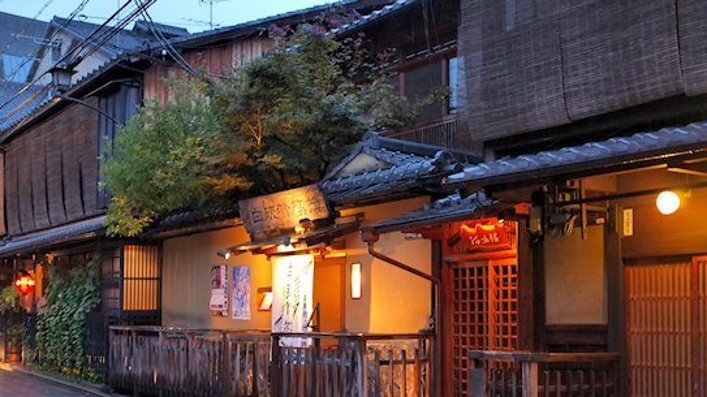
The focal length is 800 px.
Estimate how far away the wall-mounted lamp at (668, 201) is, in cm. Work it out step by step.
Endpoints: (655, 203), (681, 203)
Physical size: about 27.4 cm
Size in the image = 681 - 655 = 26 px
Distance = focal length * physical size / size in the image = 800 * 27.4 / 26 = 843.1 cm
